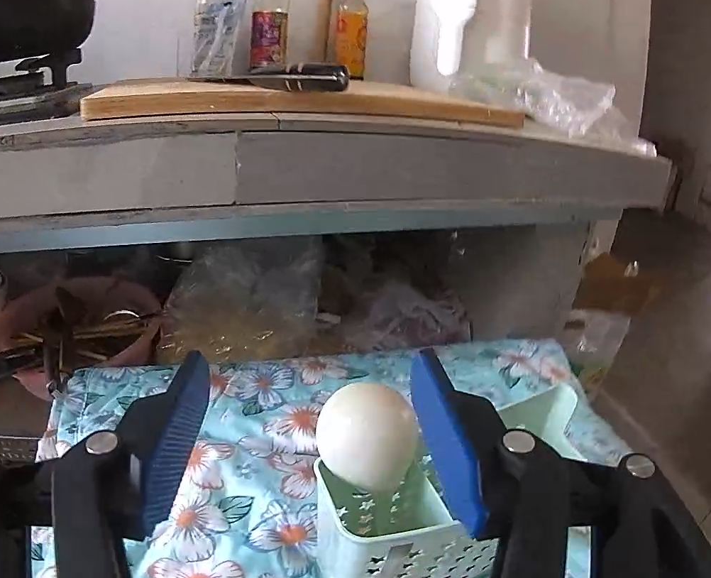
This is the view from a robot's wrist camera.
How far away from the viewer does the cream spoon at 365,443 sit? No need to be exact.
22 cm
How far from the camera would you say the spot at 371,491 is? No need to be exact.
22 cm
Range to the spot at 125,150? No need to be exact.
27 cm
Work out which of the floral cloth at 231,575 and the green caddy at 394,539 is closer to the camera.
the green caddy
